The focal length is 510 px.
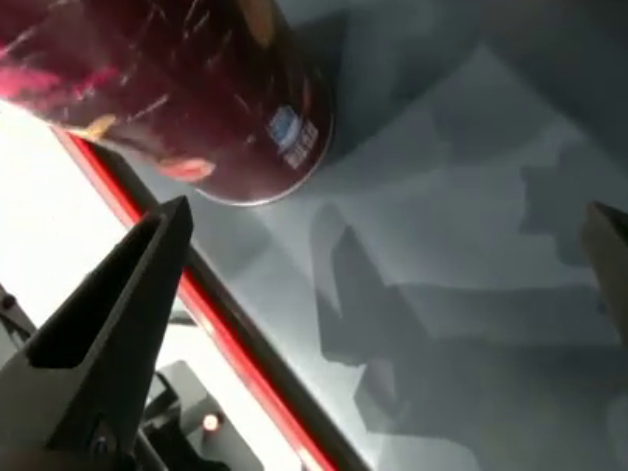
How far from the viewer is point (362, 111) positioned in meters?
0.21

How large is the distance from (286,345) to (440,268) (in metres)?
0.07

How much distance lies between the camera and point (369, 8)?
0.21 m

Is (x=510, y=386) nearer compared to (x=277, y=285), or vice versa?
(x=510, y=386)

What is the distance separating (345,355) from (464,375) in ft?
0.14

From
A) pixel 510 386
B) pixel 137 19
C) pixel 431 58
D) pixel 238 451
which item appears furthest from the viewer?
pixel 238 451

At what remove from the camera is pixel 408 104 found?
0.666 ft

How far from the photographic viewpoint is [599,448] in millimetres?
167

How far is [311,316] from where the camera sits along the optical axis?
19.9 cm

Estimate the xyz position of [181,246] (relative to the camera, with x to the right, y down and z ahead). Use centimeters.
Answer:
(-3.1, 0.3, 12.1)

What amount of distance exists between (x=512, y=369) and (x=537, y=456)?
0.03m

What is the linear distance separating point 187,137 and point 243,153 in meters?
0.03

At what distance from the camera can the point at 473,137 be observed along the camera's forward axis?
0.638 feet

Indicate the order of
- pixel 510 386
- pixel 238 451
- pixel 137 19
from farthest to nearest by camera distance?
1. pixel 238 451
2. pixel 510 386
3. pixel 137 19

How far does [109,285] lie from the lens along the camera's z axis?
0.10 metres

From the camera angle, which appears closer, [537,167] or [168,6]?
[168,6]

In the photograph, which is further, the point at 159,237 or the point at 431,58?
the point at 431,58

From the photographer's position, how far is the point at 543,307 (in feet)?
0.59

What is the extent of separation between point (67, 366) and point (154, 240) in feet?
0.10

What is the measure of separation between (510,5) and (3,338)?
1.336ft

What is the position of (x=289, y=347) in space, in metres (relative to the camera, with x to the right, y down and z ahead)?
(-0.009, 0.043, 0.199)

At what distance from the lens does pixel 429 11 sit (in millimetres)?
207

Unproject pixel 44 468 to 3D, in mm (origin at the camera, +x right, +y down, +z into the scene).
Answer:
(-32, 28, 63)
